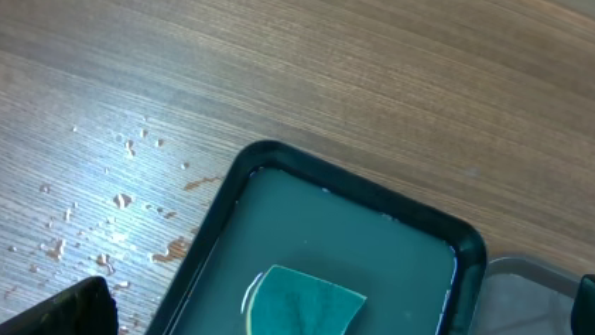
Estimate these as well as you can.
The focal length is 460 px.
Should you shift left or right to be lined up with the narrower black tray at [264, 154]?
left
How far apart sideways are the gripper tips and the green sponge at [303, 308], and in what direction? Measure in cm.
2.6 to the left
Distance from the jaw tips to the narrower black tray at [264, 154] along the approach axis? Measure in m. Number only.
0.232
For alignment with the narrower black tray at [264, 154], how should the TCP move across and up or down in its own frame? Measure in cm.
5.9 to the left, 8.9 down
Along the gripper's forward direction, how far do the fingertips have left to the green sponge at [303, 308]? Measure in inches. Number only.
5.6
